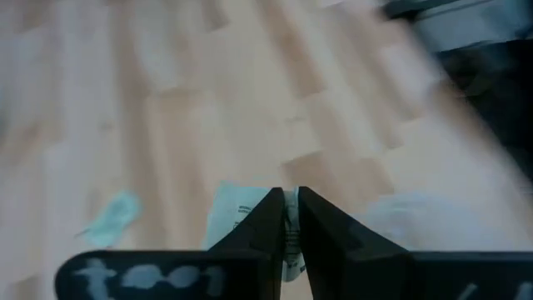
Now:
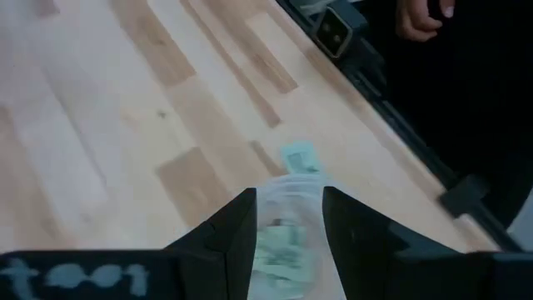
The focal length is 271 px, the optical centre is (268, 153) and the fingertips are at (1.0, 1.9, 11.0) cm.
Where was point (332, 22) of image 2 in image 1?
[470, 63]
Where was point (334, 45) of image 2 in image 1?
[464, 84]
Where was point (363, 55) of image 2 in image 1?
[500, 99]
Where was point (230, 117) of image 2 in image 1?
[351, 132]
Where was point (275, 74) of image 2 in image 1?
[398, 103]
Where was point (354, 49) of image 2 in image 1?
[489, 91]
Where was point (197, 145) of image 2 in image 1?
[320, 150]
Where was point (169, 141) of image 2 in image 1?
[296, 143]
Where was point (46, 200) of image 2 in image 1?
[197, 168]
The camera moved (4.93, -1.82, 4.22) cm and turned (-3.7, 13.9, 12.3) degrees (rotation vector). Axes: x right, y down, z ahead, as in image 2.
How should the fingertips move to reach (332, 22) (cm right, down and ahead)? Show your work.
In image 1: (470, 63)
Lens distortion: small
With the camera's turn undone = (470, 63) rotated by (3.7, -13.9, -12.3) degrees = (364, 25)
Parallax in x = 364 − 332 = 32 px
Pixels from centre = 364 − 268 = 96 px
Depth = (focal length × move right − pixels from centre × move ahead) ÷ parallax = (271 × 4.93 − 96 × 4.22) ÷ 32 = (1336.03 − 405.12) ÷ 32 = 930.91 ÷ 32 = 29.1 cm
Right of the camera = (x − centre x) × depth ÷ focal length = (332 − 268) × 29.1 ÷ 271 = 6.9 cm
Down from the camera = (y − centre y) × depth ÷ focal length = (22 − 153) × 29.1 ÷ 271 = -14.1 cm
From the fingertips = (right, down, depth) − fingertips = (6.9, -14.1, 29.1) − (1.0, 1.9, 11.0) = (5.9, -16.0, 18.1) cm
Would closing now pinch that exact spot? no
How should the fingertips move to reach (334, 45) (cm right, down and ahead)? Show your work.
In image 1: (464, 84)
Lens distortion: small, but there's too little parallax to triangulate reliably
Depth ≈ 29.8 cm
Right of the camera = (x − centre x) × depth ÷ focal length = (334 − 268) × 29.8 ÷ 271 = 7.3 cm
Down from the camera = (y − centre y) × depth ÷ focal length = (45 − 153) × 29.8 ÷ 271 = -11.9 cm
From the fingertips = (right, down, depth) − fingertips = (7.3, -11.9, 29.8) − (1.0, 1.9, 11.0) = (6.3, -13.8, 18.8) cm
Would closing now pinch that exact spot? no
